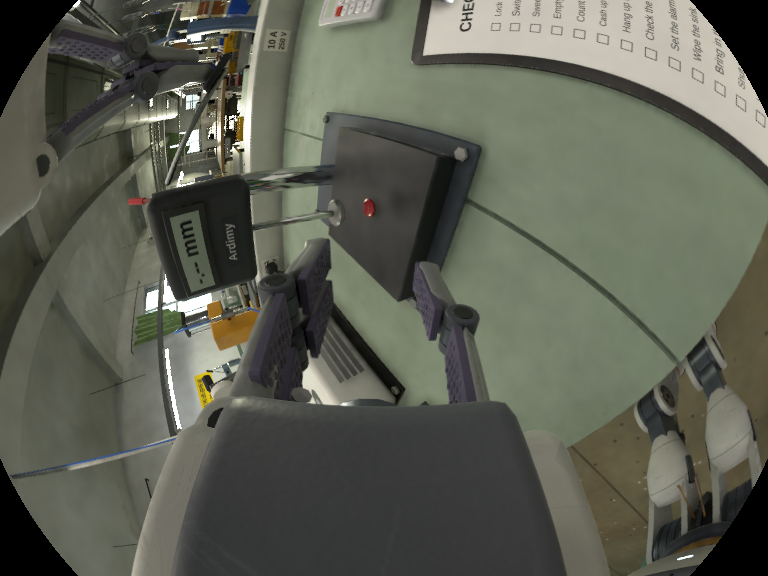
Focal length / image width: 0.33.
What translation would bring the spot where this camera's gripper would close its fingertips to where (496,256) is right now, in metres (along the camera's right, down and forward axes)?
(0.091, -0.025, 0.045)

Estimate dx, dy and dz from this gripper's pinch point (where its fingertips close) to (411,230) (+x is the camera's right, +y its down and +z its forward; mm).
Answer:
(28, -47, 67)

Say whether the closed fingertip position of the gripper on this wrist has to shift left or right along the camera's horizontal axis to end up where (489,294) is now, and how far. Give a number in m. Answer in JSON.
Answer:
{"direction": "right", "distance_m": 0.091}

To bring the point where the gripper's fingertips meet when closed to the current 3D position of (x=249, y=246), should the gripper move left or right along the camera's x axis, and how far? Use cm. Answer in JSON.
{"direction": "left", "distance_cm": 9.3}

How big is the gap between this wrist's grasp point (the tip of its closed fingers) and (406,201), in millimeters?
97

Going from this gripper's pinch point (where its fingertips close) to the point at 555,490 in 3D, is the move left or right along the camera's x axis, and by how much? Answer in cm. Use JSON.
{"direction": "right", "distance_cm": 3.5}

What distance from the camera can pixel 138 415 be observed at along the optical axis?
6.865ft

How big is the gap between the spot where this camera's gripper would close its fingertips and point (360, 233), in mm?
141

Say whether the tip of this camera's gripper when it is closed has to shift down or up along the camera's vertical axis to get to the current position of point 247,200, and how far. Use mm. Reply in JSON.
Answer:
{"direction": "up", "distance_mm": 60}

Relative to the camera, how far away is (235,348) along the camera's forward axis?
351.9cm

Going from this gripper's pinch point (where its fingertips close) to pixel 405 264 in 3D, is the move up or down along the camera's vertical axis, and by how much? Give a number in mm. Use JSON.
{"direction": "up", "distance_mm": 21}

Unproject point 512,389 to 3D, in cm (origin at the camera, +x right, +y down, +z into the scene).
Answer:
(11.4, 9.0, 19.2)

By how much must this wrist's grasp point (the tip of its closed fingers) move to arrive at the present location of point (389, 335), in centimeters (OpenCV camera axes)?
(1.3, 6.1, 19.5)

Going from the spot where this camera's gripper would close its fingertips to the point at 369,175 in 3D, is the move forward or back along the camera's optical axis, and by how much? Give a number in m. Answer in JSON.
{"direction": "forward", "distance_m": 0.088}

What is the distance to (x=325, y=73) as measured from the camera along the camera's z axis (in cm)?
27.2

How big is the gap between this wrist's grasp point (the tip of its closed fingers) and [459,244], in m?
0.104

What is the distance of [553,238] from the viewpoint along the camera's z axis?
137 mm

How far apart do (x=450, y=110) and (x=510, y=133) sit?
57mm

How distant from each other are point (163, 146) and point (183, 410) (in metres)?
13.098

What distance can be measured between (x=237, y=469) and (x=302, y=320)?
0.102m
